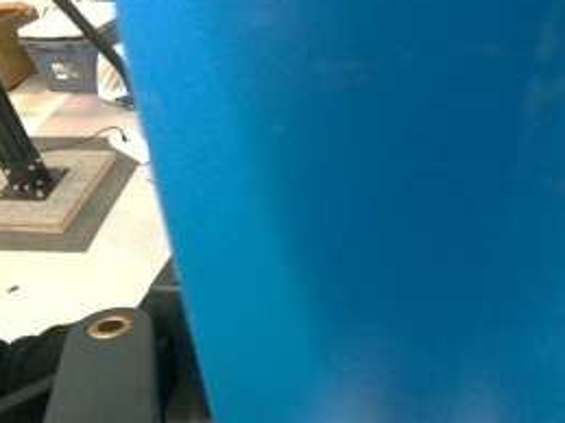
How far back from the lens is the spot at pixel (343,402) in cm?
Answer: 6.5 cm
How far into the scene is the spot at pixel (454,304), counting from the camera in cm?
Answer: 5.5 cm
does the camera sit more than 20 cm from the spot at pixel (151,332)
Write 1 for yes and 0 for no.
Answer: 0
Tell me the distance from the viewpoint to the spot at pixel (53,317). [cm]
Answer: 133.9 cm
Figure out whether the spot at pixel (284,393) or the spot at pixel (1,378) is nearer the camera.
Answer: the spot at pixel (284,393)
Depth to the spot at pixel (16,365), please. [cm]
Answer: 44.2 cm
